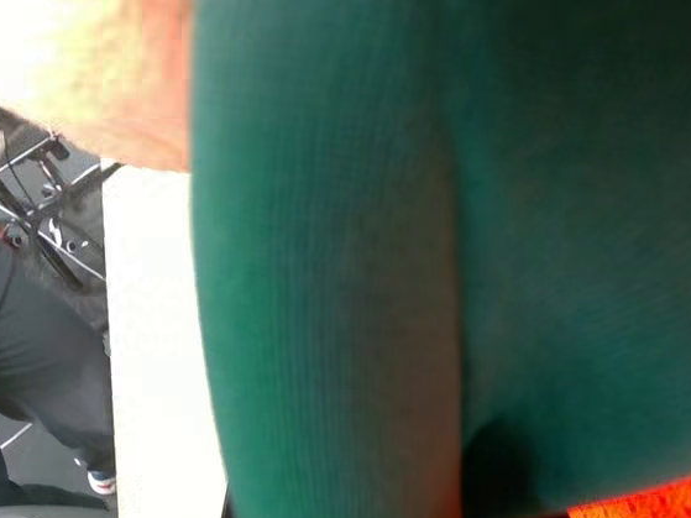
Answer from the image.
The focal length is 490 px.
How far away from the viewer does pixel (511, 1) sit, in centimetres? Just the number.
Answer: 4.7
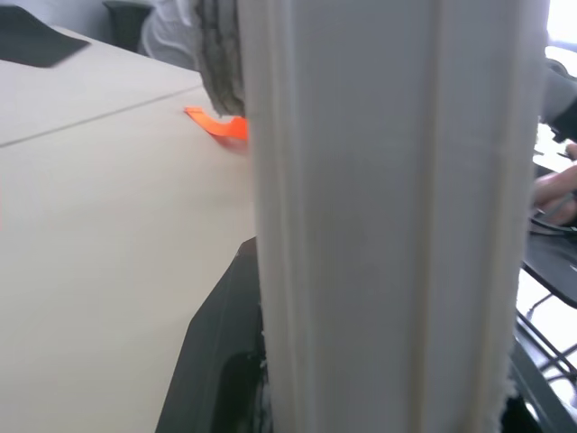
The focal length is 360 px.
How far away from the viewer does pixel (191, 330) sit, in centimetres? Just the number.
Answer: 6.2
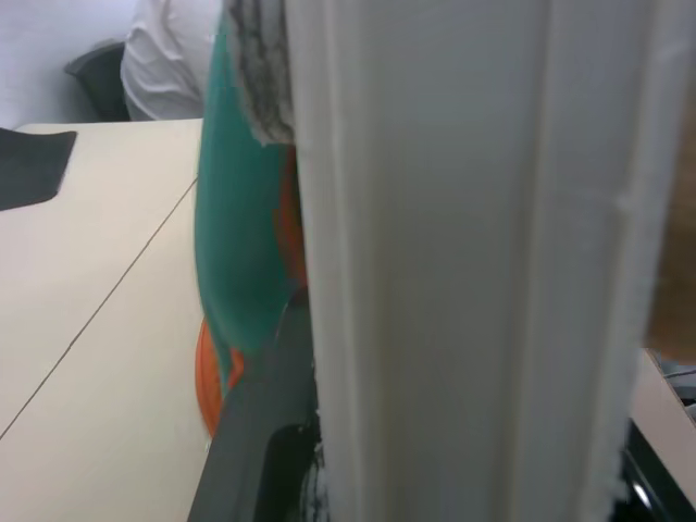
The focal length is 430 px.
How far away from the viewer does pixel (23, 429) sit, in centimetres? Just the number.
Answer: 27.9
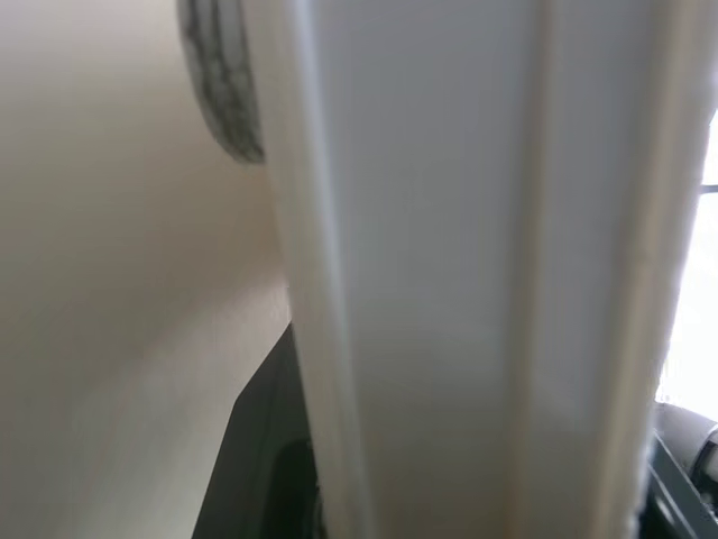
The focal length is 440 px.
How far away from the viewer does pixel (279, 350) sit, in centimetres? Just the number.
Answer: 7.2
